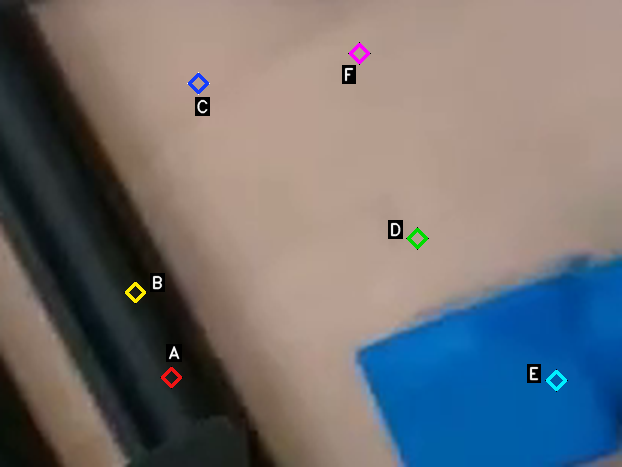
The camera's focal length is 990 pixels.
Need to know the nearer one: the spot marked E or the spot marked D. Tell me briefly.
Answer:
the spot marked E
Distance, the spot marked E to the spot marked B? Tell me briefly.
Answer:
Around 10cm.
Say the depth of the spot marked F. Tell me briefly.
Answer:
Depth: 20cm.
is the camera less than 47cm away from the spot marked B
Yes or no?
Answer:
Yes
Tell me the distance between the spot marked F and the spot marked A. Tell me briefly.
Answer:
About 8cm apart.
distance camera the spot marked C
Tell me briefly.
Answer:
Estimated at 21cm.
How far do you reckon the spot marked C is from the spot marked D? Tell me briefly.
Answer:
Close to 6cm.
